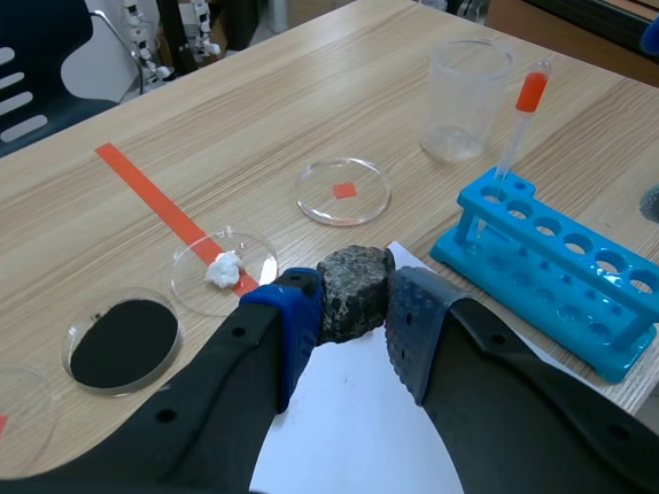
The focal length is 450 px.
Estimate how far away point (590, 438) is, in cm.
7.0
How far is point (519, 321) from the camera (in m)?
0.347
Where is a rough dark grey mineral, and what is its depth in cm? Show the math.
Location: (354, 275)
Edge pixels: (355, 246), (356, 337)
Size in the image = √((356 − 355)² + (337 − 246)²) = 91 px
True size ≈ 3.0 cm
Distance = focal length × true size ÷ size in the image = 450 × 3.0 ÷ 91 = 14.8 cm
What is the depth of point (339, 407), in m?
0.311
